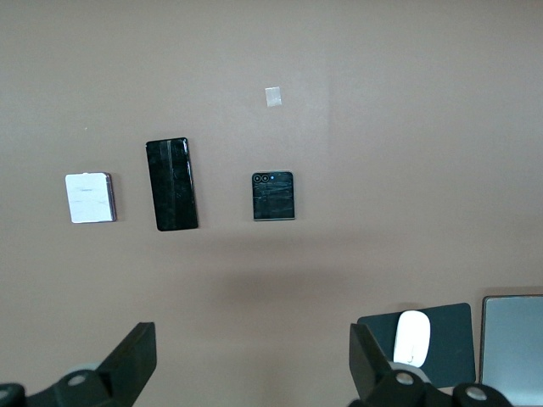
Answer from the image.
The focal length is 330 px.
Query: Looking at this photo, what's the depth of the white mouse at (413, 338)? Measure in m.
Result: 0.579 m
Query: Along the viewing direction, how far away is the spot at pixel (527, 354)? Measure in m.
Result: 0.591 m
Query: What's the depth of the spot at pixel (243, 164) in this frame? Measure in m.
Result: 0.565 m
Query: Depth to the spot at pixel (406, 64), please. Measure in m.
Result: 0.533 m
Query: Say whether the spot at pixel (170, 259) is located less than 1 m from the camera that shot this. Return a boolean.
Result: true
